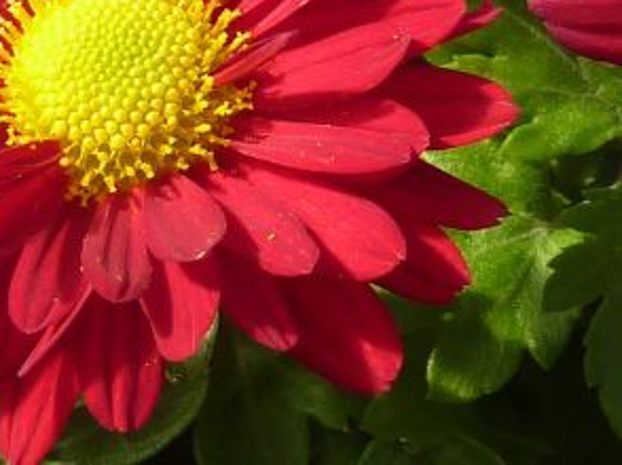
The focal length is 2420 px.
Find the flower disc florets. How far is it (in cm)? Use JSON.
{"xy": [117, 70], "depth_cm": 17.5}
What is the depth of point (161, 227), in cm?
16.3
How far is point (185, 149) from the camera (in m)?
0.172
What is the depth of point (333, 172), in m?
0.161
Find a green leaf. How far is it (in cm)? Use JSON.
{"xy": [502, 311], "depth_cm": 18.7}
